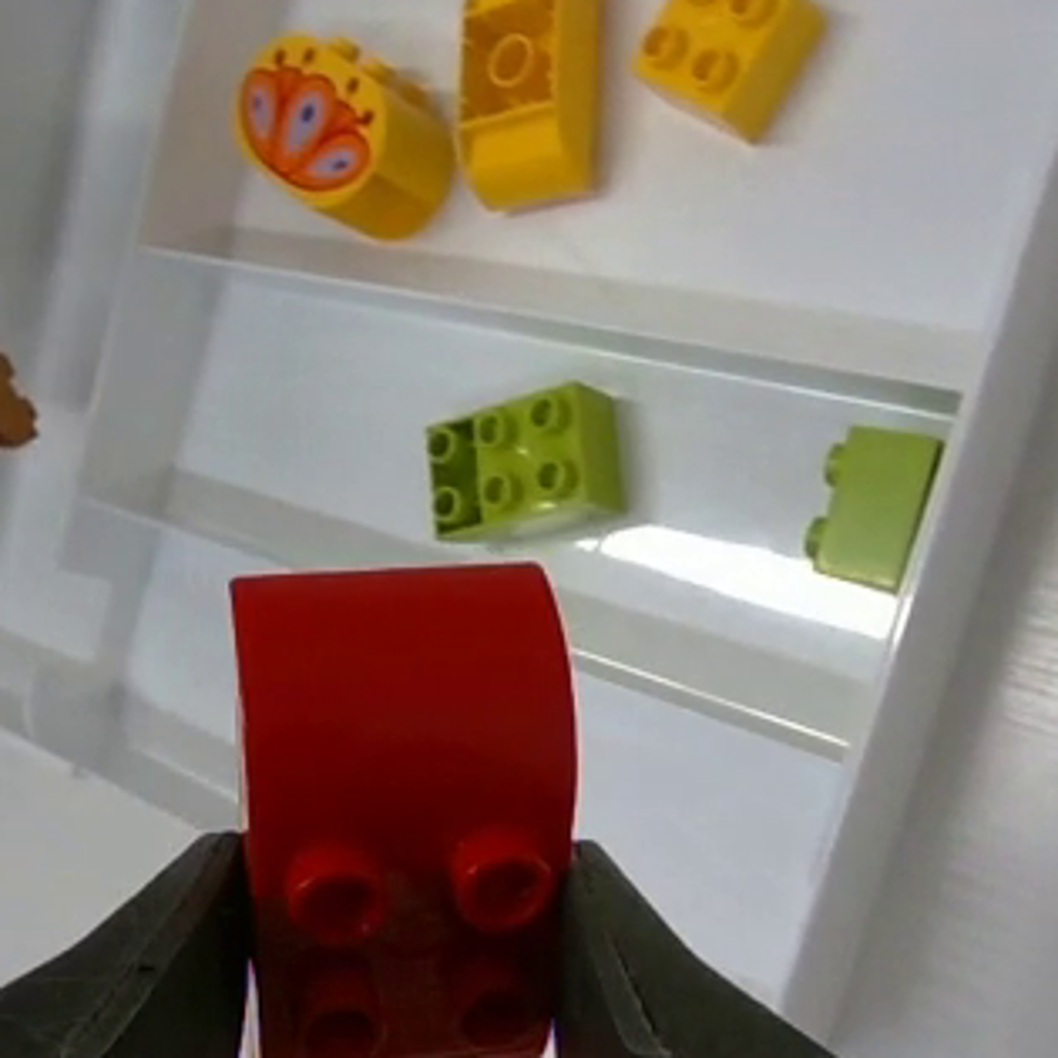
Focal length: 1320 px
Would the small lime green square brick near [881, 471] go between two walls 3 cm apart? Yes.
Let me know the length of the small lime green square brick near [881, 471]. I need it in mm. ~30 mm.
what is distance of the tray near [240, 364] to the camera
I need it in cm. ~42 cm.
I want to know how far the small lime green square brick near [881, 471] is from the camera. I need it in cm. ~27 cm.
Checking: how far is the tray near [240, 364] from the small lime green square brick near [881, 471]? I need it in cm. ~23 cm.
